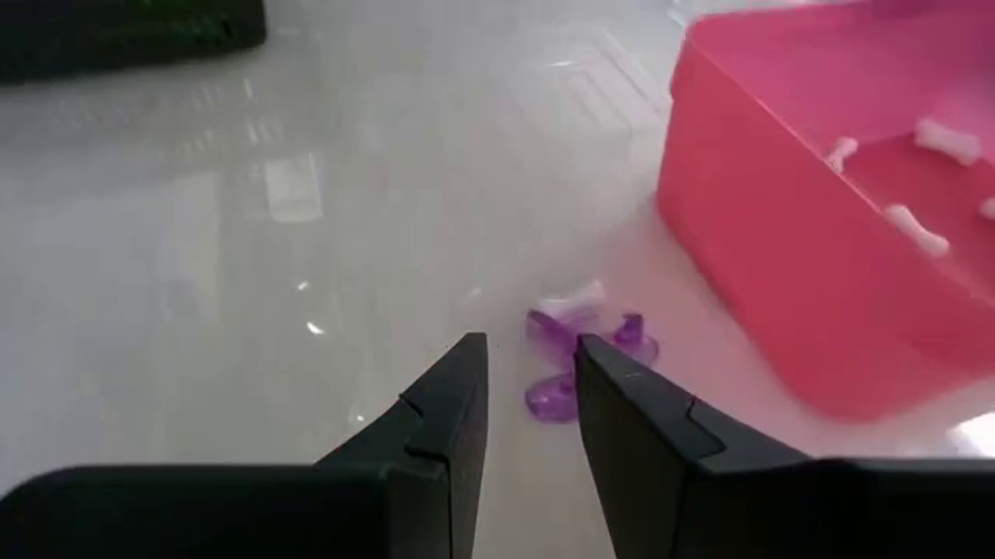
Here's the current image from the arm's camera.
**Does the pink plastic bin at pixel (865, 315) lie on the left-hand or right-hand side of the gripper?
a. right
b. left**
a

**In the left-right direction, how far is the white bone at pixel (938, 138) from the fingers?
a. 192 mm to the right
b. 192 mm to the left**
a

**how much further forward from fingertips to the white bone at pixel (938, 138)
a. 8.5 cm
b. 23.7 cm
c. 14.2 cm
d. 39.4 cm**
c

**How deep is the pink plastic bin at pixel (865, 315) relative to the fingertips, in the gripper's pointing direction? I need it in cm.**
1.0 cm.

